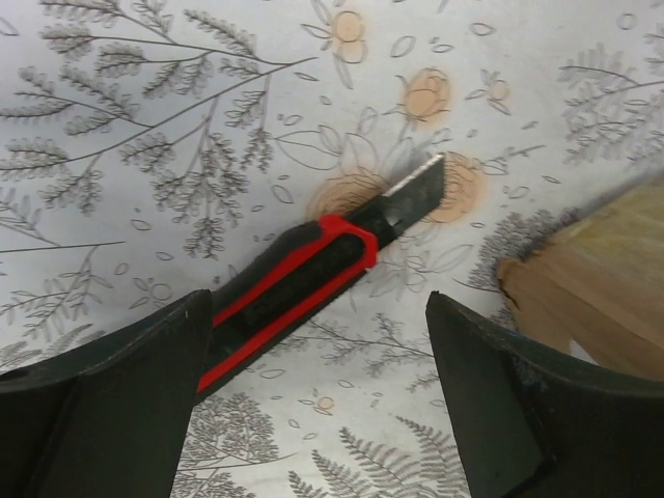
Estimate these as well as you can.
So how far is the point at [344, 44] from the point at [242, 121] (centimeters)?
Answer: Around 4.7 centimeters, point to point.
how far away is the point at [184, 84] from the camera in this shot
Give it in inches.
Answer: It's 5.7 inches away.
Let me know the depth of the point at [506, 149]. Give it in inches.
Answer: 6.6 inches, roughly.
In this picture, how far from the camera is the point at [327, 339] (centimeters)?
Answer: It's 18.7 centimeters away.
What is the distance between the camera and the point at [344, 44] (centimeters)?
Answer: Roughly 14.6 centimeters.
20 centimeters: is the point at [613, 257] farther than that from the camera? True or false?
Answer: false
